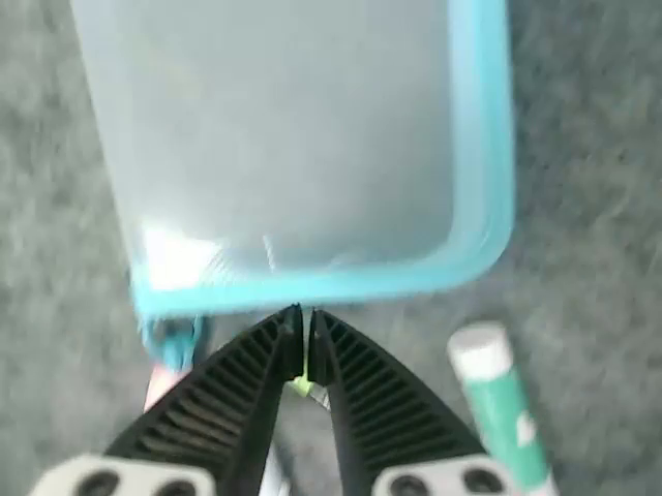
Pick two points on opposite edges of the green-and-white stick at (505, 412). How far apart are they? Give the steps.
Physical span ≈ 2.0 cm
Edges: (475, 422), (528, 405)
Span in the image = sqrt((528 - 475)^2 + (422 - 405)^2) = 56 px
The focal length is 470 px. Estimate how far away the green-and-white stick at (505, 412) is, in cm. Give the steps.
Distance = focal length * physical span / span in the image = 470 * 2.0 / 56 = 16.8 cm
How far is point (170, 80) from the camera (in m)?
0.165
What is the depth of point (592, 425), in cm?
17.9
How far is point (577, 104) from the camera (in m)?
0.158
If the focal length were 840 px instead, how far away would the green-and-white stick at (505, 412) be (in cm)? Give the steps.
Distance = focal length * physical span / span in the image = 840 * 2.0 / 56 = 30.0 cm
